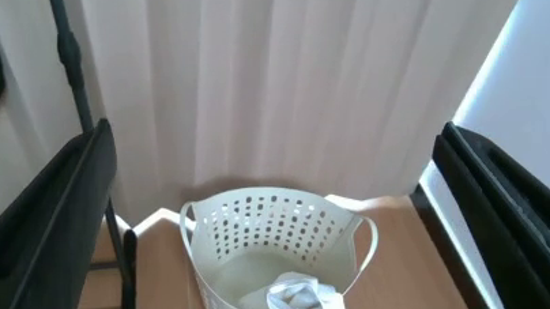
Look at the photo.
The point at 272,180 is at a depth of 1.46 m.
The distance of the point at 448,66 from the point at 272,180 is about 0.63 m.
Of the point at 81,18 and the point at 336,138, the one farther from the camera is the point at 336,138.
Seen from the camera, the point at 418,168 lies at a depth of 1.60 m.
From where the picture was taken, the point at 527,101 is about 1.17 m away.
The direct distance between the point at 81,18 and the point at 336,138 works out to 0.81 m.
